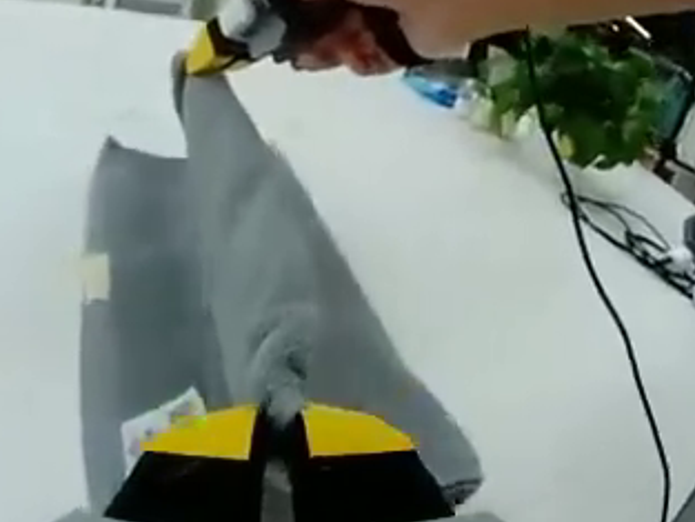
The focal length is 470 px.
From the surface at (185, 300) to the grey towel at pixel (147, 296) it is 2.3 cm.
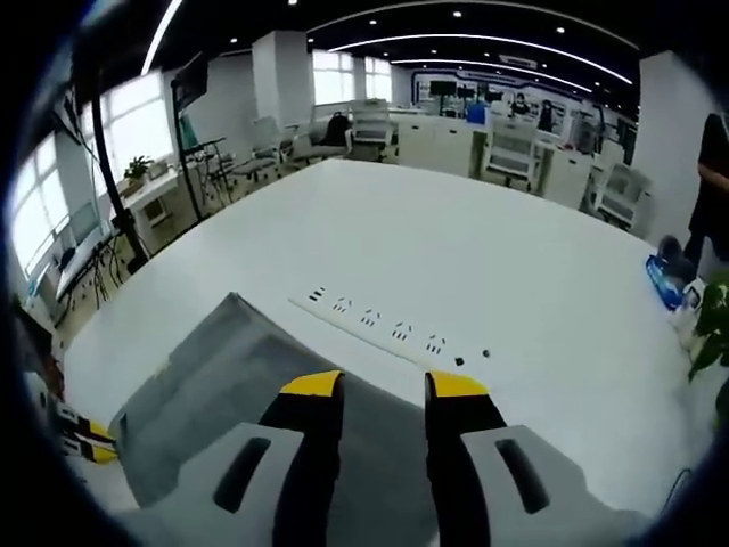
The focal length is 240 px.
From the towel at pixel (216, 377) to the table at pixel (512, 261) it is 46.0 cm.
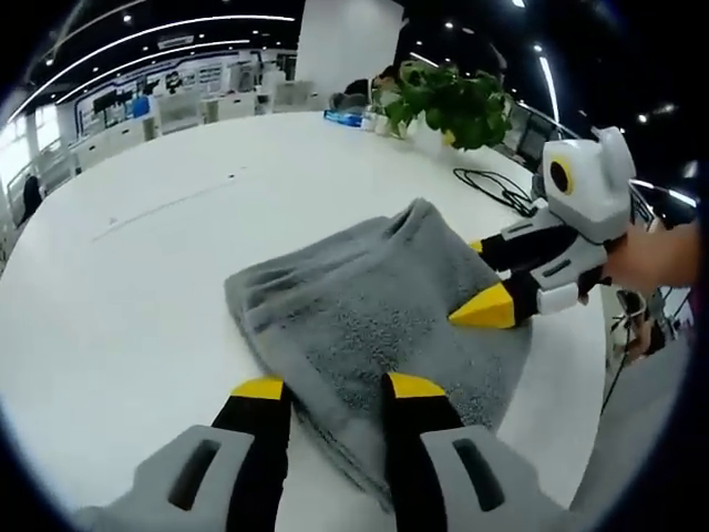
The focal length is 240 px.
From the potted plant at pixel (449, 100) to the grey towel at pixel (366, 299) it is 55.4 cm.
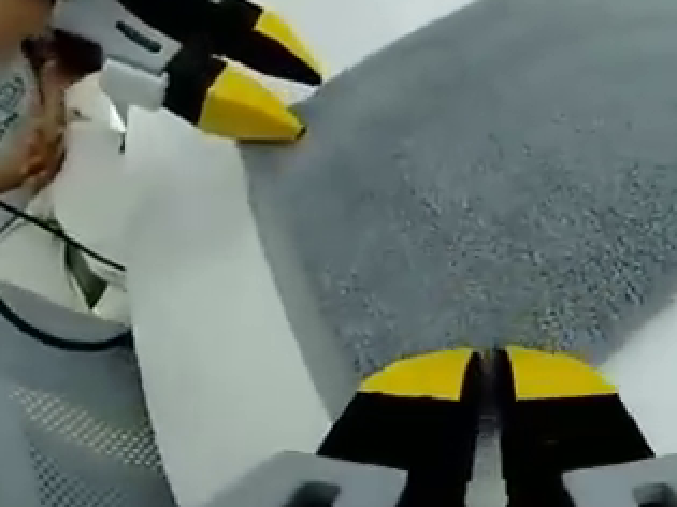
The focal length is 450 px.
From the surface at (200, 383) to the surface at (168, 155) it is 16.3 cm.
